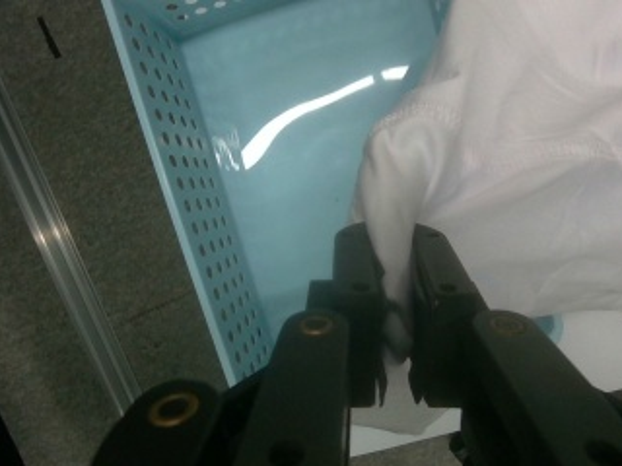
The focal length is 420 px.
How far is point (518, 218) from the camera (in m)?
0.14
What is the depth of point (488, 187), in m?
0.13
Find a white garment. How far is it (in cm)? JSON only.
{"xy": [576, 146], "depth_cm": 14.8}
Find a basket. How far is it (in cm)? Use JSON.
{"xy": [197, 195], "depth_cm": 28.6}
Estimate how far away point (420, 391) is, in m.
0.08
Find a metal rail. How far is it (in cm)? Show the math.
Pixel: (51, 235)
Edges: (23, 212), (53, 198)
Size in pixels = √((53 − 23)² + (212 − 198)²) = 33 px
Actual size ≈ 8.4 cm
Distance = focal length × actual size ÷ size in pixels = 420 × 8.4 ÷ 33 = 106.9 cm
